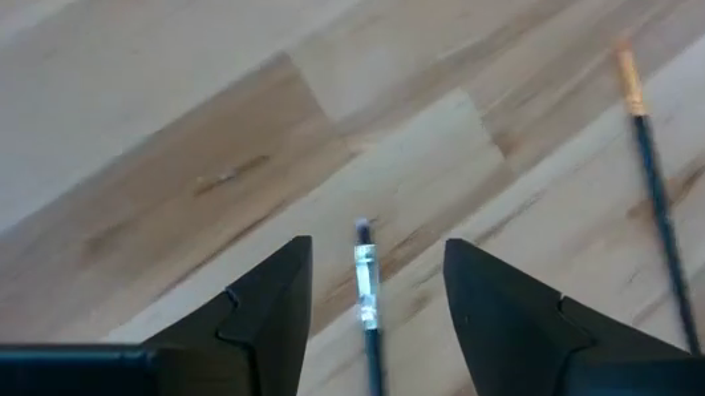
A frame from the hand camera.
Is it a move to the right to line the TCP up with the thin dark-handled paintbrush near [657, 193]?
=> yes
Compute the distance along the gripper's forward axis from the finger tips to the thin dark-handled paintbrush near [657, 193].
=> About 82 mm, forward only.
